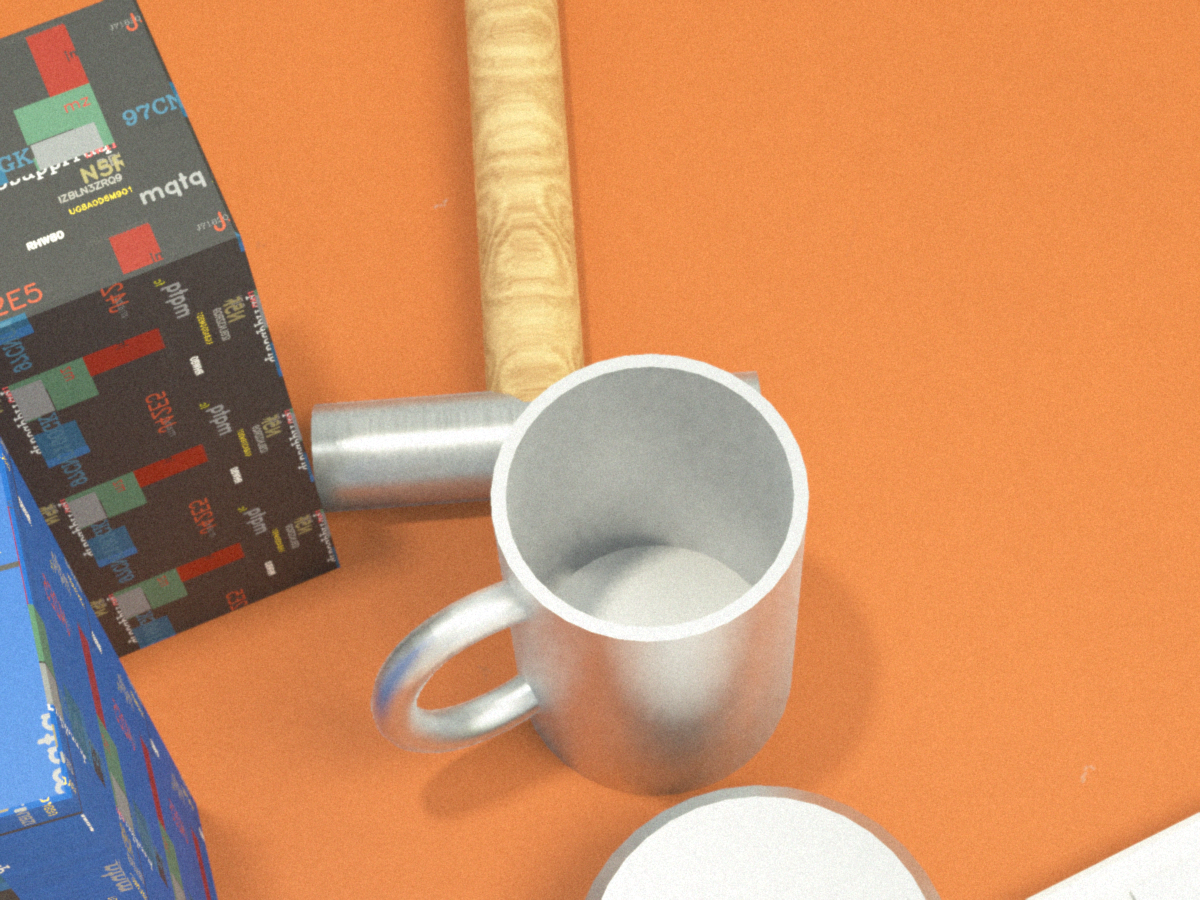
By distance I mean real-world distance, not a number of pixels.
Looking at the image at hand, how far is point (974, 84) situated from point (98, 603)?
0.275 metres

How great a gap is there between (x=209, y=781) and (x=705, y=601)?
0.417 feet

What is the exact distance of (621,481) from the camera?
0.603m

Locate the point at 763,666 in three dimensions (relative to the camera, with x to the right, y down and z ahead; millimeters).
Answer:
(36, 48, 567)

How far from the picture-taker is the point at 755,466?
0.573m

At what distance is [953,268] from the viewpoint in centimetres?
67.4

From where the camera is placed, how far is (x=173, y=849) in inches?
21.15

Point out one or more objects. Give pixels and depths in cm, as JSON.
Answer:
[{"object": "hammer", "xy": [513, 286], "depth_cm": 64.7}]

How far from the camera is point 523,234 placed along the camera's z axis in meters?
0.653

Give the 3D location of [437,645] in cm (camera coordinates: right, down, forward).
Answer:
(-3.4, 4.1, 54.2)

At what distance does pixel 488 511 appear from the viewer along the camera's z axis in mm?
647

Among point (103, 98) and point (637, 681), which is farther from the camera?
point (637, 681)

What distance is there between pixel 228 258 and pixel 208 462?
0.254 feet

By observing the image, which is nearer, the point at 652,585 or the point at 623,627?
the point at 623,627

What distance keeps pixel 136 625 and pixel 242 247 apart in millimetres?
150

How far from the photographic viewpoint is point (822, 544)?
640 mm

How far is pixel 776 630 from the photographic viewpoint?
557mm

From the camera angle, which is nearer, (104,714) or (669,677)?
(104,714)
